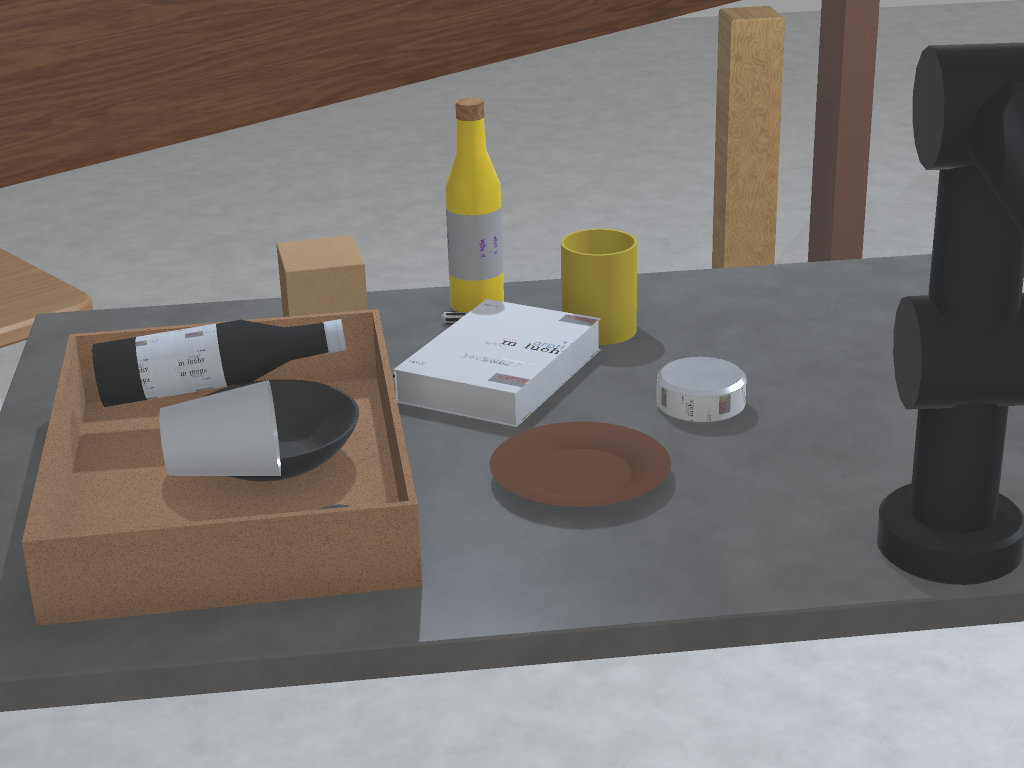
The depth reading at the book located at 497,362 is 162cm.
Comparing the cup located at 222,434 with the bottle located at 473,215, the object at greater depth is the bottle.
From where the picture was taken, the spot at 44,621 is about 128cm away.
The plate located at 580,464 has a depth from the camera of 149cm.
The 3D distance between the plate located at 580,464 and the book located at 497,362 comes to 18cm.
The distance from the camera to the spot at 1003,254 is 121cm.
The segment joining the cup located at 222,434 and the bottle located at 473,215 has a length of 51cm.
